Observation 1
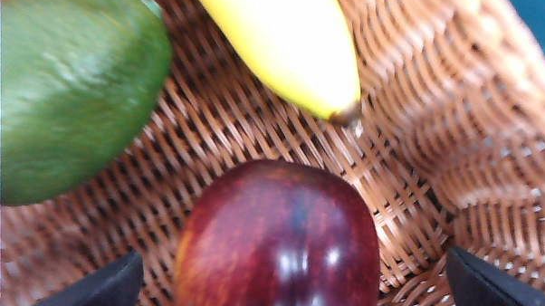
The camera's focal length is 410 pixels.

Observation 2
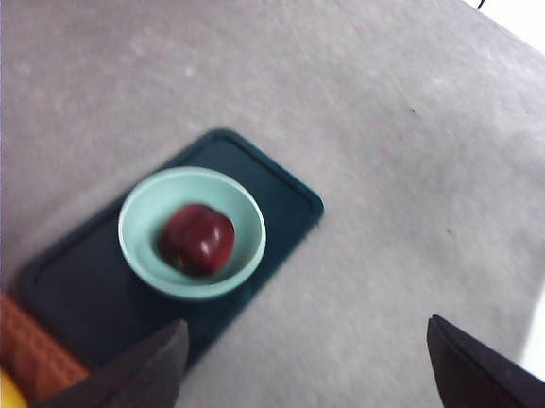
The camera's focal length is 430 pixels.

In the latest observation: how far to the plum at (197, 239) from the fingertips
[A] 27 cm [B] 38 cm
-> A
